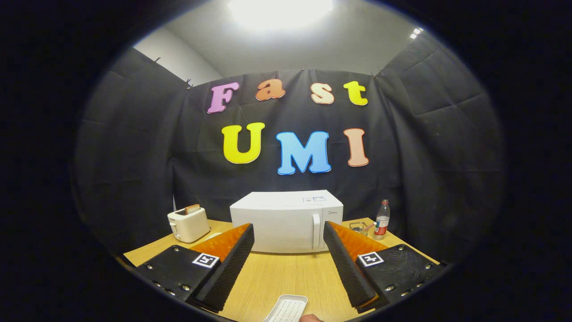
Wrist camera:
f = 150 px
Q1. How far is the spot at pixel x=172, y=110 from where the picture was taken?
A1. 77.4 cm.

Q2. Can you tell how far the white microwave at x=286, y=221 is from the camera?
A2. 44.2 cm.

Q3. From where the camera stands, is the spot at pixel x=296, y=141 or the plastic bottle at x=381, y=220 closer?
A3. The plastic bottle at x=381, y=220.

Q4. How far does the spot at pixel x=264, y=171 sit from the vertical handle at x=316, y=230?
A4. 57.6 cm.

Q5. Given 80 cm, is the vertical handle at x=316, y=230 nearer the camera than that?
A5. Yep.

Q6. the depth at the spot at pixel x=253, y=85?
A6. 96.8 cm.

